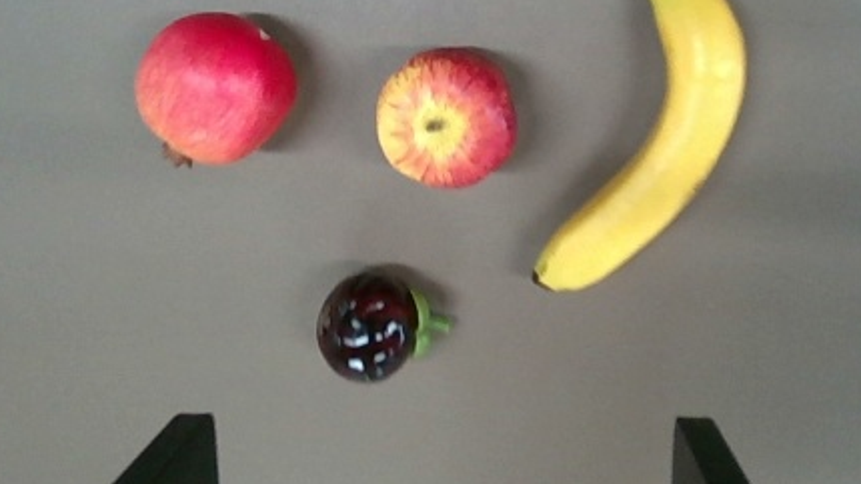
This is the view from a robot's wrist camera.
**How far from the banana @ (643, 197) is the apple @ (443, 111), in cm? Round it. Answer in JSON.**
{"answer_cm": 11}

**width check, the apple @ (443, 111) vs 9.2 cm: is it wider
Answer in JSON.**
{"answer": false}

